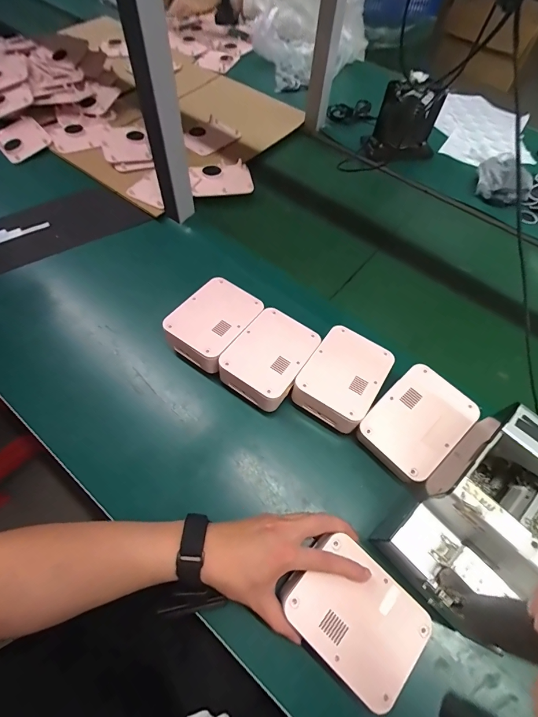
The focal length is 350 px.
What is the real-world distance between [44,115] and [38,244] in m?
0.35

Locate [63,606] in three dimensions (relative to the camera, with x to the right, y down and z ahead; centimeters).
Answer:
(-19.0, 23.0, 31.9)

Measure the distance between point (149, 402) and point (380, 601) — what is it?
0.37m

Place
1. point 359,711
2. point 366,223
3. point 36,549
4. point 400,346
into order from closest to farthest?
point 36,549 → point 359,711 → point 366,223 → point 400,346

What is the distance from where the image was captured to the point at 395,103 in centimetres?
71.6

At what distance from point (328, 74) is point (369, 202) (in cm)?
30.3

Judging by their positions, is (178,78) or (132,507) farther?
(178,78)

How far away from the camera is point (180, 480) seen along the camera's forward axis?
0.49 metres

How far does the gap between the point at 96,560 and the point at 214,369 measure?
9.93 inches

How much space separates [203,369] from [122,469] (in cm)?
17.1

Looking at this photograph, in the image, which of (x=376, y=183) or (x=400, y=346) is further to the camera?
(x=400, y=346)

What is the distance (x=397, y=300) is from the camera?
79.8cm

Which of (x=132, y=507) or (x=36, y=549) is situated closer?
(x=36, y=549)

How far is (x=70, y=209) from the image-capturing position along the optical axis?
2.083ft

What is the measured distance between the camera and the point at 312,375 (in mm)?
453

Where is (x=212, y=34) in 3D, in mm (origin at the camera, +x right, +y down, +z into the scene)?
(-167, -953, 1014)

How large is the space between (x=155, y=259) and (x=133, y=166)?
0.680ft

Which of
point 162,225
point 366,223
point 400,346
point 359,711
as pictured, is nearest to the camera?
point 359,711

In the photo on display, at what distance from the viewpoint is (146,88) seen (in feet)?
1.52

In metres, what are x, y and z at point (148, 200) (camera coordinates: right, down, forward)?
(-0.239, -0.315, 0.686)

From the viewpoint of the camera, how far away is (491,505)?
29.8 centimetres

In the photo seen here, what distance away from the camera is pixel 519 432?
32.8cm

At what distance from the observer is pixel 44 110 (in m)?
0.77
